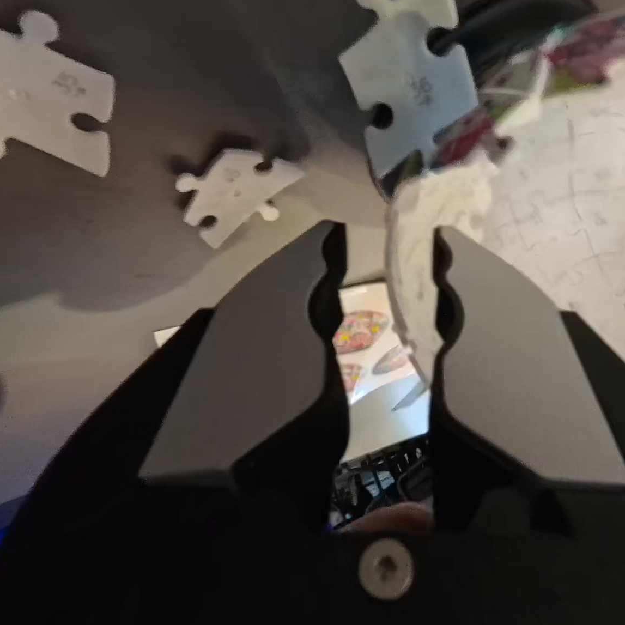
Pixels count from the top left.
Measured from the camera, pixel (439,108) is 0.08 metres away.
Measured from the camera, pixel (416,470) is 2.85 metres away.
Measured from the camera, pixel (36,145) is 0.11 metres away.
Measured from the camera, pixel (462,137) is 0.08 metres away.
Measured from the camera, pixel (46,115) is 0.10 metres away.
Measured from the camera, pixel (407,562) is 0.05 metres away.
